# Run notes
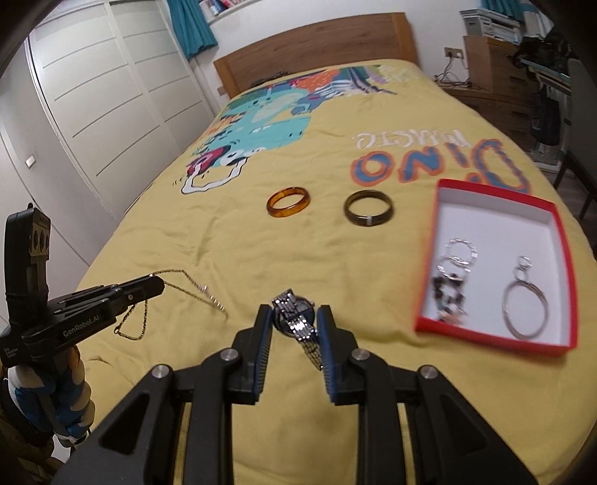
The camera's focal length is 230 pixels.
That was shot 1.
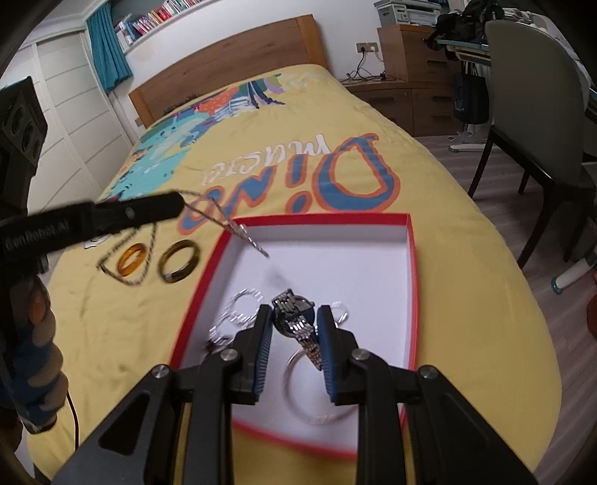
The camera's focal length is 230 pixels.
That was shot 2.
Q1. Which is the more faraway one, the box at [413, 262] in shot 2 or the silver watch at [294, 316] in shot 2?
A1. Measured from the camera, the farther of the box at [413, 262] in shot 2 and the silver watch at [294, 316] in shot 2 is the box.

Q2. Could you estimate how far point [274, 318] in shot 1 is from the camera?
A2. The estimated depth of point [274, 318] in shot 1 from the camera is 0.118 metres.

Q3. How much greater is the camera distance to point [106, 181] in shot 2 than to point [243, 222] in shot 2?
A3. The front-to-back separation from point [243, 222] in shot 2 back to point [106, 181] in shot 2 is 1.025 metres.

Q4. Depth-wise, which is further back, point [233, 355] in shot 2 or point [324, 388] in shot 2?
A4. From the camera's viewpoint, the farther of point [233, 355] in shot 2 and point [324, 388] in shot 2 is point [324, 388] in shot 2.

